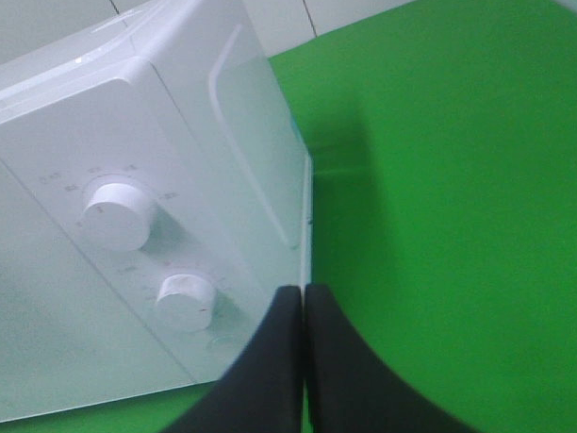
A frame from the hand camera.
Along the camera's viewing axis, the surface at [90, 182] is 259 mm out.
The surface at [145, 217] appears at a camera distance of 255 mm.
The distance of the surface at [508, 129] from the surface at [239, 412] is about 493 mm.
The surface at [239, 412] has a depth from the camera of 65 mm.
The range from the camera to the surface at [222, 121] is 310 mm.
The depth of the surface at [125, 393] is 391 mm.
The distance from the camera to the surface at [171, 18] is 295 mm.
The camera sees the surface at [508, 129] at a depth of 483 mm.
